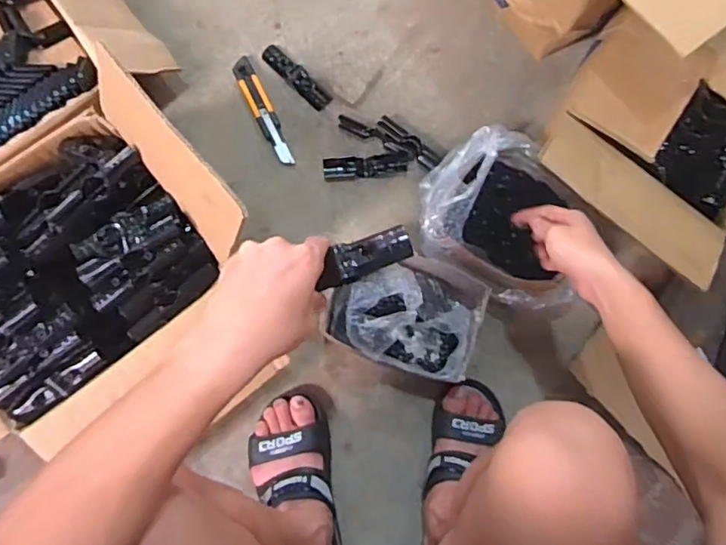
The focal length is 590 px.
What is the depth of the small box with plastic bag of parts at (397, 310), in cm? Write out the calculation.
Opposite edges: (330, 294), (476, 337)
Actual span ≈ 21.6 cm
Span in pixels = √((476 - 330)² + (337 - 294)²) = 152 px
Distance from the camera = focal length × actual span / span in pixels = 590 × 21.6 / 152 = 83.8 cm
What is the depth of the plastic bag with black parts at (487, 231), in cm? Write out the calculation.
Opposite edges: (500, 125), (501, 302)
Actual span ≈ 25.0 cm
Span in pixels = √((501 - 500)² + (302 - 125)²) = 177 px
Distance from the camera = focal length × actual span / span in pixels = 590 × 25.0 / 177 = 83.3 cm
